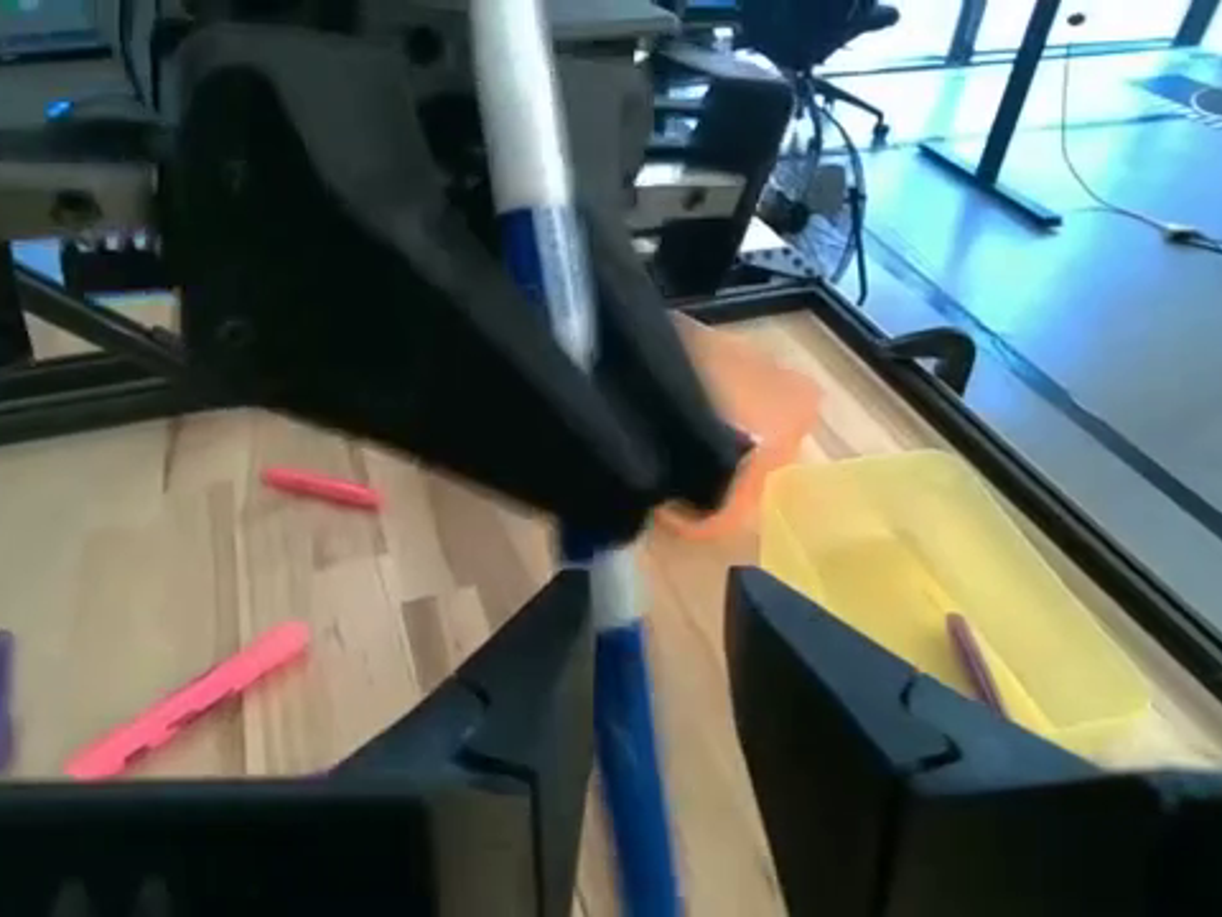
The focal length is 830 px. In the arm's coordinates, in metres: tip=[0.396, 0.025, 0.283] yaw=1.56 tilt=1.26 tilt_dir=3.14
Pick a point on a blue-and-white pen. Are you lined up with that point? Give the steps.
Blue-and-white pen: pixel (518, 92)
Where the gripper would land if it went straight down: (669, 600)
Error right in the picture: about -0.017 m
Error up in the picture: about 0.034 m
Picture right, in the arm's axes = (cos(yaw), sin(yaw)) = (cos(1.56), sin(1.56)) = (0.011, 1.000)
Picture up, in the arm's axes = (-sin(yaw), cos(yaw)) = (-1.000, 0.011)
Move = error right * picture right + error up * picture up = -0.017 * (0.011, 1.000) + 0.034 * (-1.000, 0.011) = (-0.034, -0.017) m
Goal = tip + move = (0.396, 0.025) + (-0.034, -0.017) = (0.362, 0.008) m
Distance to move = sqrt((-0.034)^2 + (-0.017)^2) = 0.038 m
Lined up (within 0.02 m)? 0.038 >= 0.02, so no
